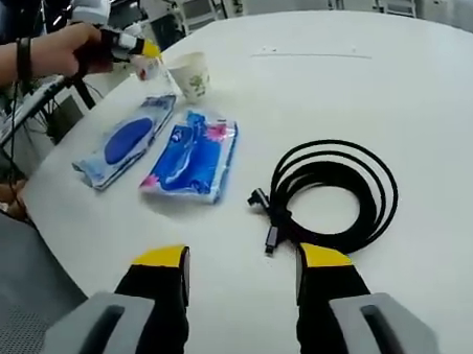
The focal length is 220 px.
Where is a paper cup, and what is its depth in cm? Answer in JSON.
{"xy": [189, 73], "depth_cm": 35.2}
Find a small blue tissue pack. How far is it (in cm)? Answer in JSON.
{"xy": [189, 170], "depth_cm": 25.0}
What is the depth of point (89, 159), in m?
0.330
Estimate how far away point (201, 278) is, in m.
0.171
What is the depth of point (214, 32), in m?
0.834
